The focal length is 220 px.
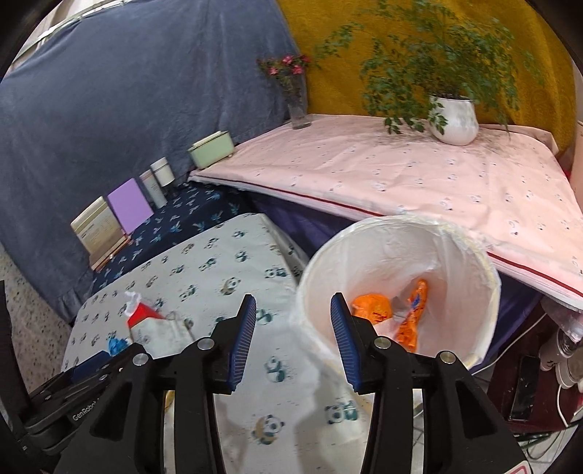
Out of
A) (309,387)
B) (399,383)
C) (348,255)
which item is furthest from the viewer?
(348,255)

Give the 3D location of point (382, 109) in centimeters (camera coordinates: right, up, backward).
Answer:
(24.5, 37.6, -50.7)

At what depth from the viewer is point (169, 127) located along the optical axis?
2.728 feet

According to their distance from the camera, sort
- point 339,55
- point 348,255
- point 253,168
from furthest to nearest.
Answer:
1. point 339,55
2. point 253,168
3. point 348,255

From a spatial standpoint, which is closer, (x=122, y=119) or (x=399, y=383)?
(x=399, y=383)

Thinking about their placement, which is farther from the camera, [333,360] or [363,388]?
[333,360]

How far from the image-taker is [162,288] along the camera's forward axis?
39.9 centimetres

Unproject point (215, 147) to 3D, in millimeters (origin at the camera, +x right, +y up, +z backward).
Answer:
(-333, 419, -863)

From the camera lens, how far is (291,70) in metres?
0.807

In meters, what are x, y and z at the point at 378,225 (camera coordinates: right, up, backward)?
(0.128, 0.030, -0.321)

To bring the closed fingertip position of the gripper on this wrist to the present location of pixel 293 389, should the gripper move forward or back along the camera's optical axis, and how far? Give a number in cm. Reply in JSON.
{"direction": "forward", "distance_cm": 7.1}

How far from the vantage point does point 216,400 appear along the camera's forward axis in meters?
0.207

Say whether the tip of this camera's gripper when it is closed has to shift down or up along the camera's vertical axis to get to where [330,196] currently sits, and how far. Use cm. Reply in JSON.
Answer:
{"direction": "up", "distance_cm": 12.7}

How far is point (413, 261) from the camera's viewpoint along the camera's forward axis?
33.9 centimetres

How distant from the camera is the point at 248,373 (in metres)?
0.228

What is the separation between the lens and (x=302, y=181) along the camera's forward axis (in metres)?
0.467

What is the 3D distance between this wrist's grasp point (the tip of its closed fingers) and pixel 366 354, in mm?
61

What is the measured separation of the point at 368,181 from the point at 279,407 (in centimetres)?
39.4

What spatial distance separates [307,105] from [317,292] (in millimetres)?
1123

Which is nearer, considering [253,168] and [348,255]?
[348,255]

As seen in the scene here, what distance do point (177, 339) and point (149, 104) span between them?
1.007m

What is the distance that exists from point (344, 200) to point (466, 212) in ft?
0.704

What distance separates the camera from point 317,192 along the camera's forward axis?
0.432 m

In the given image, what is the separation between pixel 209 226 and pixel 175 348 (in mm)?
610

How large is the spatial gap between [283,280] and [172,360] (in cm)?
26.6

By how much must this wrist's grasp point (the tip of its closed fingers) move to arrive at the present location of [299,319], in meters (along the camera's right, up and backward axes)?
(0.006, -0.047, -0.114)

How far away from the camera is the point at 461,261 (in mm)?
249
